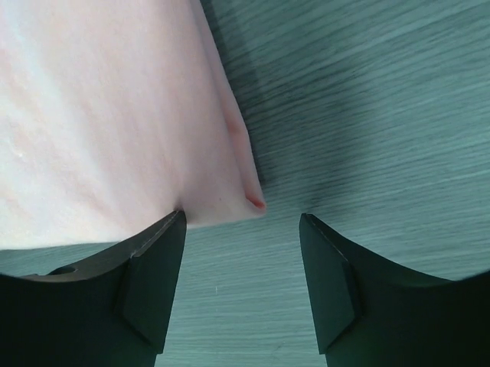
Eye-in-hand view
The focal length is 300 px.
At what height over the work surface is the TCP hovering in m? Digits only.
0.019
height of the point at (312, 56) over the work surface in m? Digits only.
0.000
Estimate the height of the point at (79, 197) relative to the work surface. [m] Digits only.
0.016
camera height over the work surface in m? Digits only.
0.140
